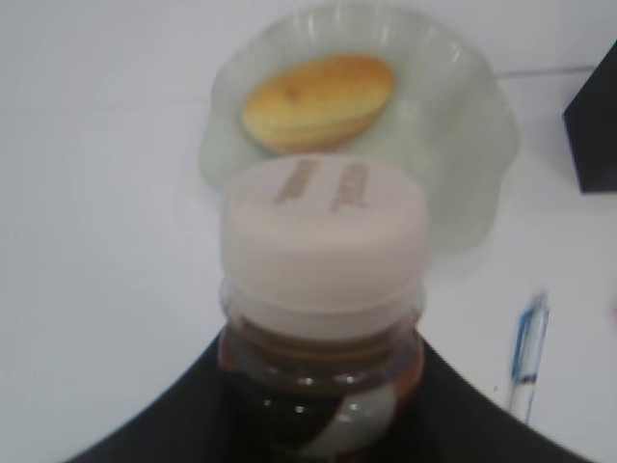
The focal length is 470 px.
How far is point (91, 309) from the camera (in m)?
0.34
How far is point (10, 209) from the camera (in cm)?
37.7
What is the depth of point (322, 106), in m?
0.33
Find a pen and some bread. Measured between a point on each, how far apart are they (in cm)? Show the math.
Pen: pixel (532, 325), depth ~ 31.7 cm
Bread: pixel (320, 103), depth ~ 32.5 cm
Difference in the image plane ~ 20.5 cm
Depth difference = 32.5 - 31.7 = 0.8 cm
Straight-line distance = sqrt(difference in the image plane**2 + depth difference**2) = sqrt(20.5**2 + 0.8**2) = 20.5 cm
